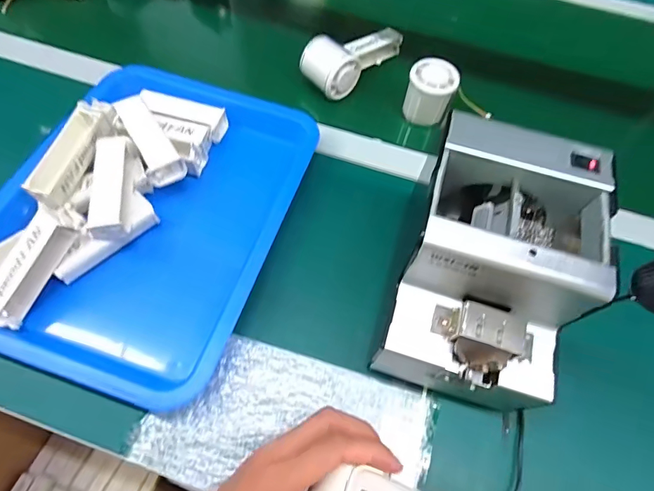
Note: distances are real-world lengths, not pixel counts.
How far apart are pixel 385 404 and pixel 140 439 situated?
0.656 ft

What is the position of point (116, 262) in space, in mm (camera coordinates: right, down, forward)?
(-210, 17, 402)

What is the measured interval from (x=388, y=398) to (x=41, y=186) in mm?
364

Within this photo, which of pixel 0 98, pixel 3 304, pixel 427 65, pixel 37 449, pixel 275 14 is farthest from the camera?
pixel 275 14

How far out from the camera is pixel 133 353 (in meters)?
0.44

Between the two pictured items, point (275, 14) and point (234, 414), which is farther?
point (275, 14)

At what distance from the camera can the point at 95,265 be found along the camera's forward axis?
385mm

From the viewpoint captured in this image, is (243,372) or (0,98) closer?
(243,372)

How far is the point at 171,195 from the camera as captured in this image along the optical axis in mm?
438

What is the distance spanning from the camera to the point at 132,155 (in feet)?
1.32

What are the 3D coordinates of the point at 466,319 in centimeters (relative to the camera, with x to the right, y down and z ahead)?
(9.7, 5.1, 28.2)

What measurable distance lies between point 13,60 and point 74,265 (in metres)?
0.63

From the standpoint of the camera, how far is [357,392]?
1.151 ft

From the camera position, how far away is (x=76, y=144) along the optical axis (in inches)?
15.06

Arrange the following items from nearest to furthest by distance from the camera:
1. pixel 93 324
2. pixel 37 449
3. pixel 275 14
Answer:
pixel 93 324 → pixel 37 449 → pixel 275 14

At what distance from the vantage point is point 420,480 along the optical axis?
0.32 m

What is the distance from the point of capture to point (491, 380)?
29.4cm

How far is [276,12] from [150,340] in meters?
1.11

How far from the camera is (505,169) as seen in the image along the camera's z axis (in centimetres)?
31.6

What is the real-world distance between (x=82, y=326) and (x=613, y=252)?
454 millimetres

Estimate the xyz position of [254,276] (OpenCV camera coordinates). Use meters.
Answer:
(-0.065, 0.028, 0.359)

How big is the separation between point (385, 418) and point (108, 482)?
81.5cm
